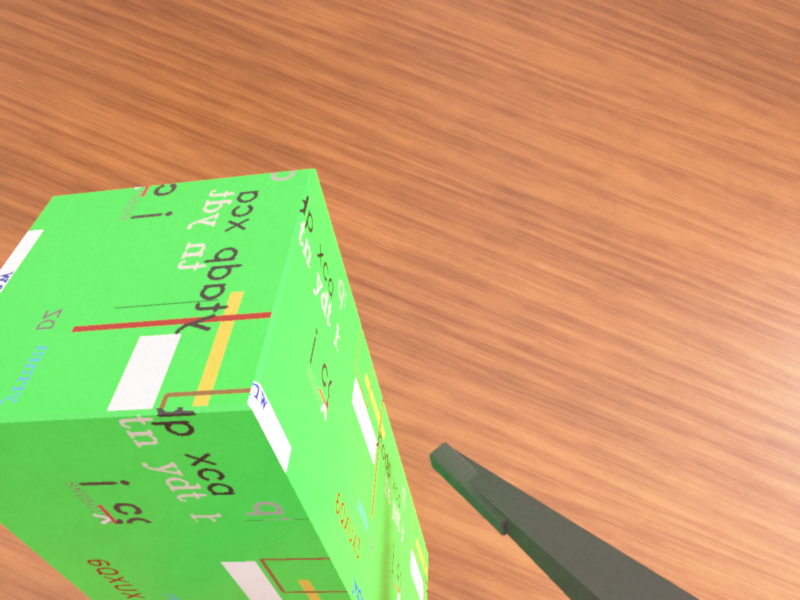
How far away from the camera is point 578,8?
1.582ft

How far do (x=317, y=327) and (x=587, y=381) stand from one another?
11.55 inches

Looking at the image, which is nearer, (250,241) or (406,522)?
(250,241)

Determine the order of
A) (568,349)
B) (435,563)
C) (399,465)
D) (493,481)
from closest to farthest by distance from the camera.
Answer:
(493,481) < (399,465) < (435,563) < (568,349)

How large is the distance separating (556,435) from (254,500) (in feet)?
0.973

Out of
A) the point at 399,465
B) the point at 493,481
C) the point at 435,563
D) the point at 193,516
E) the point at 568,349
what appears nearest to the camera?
the point at 193,516

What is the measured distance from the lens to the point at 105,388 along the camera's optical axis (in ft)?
0.380

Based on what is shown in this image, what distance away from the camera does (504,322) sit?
414mm

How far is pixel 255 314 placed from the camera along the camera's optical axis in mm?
123

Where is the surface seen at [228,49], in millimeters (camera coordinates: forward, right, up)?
(454, -116, 170)

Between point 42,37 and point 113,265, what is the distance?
0.391 metres

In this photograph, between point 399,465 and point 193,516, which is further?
point 399,465

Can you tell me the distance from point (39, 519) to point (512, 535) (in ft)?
0.404

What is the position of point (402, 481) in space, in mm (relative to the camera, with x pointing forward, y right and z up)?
(244, 1, -66)

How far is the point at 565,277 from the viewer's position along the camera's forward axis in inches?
16.72

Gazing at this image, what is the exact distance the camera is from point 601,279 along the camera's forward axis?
426 millimetres

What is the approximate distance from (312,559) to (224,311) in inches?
2.37

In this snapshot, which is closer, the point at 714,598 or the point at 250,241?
the point at 250,241

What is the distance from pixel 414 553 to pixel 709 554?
0.714 ft

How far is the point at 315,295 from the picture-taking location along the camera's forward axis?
0.149m

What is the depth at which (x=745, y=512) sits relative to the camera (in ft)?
1.286

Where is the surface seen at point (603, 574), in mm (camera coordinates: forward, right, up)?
(171, 52, -70)

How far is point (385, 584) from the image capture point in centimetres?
20.1
